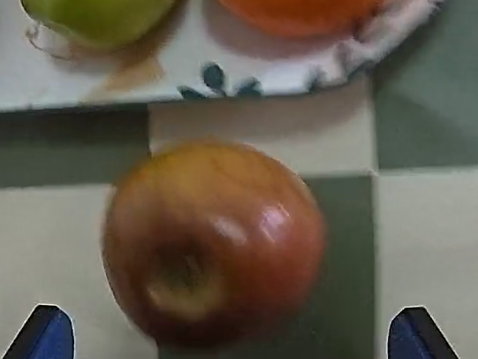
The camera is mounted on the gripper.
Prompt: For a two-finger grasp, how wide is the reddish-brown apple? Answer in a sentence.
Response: My estimate is 6.1 cm.

